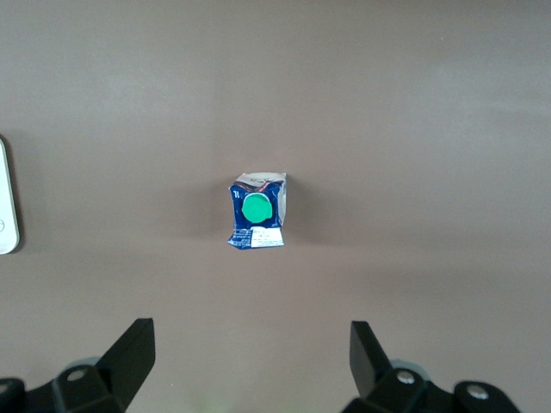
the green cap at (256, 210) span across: 3.3 cm
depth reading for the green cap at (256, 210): 38.4 cm
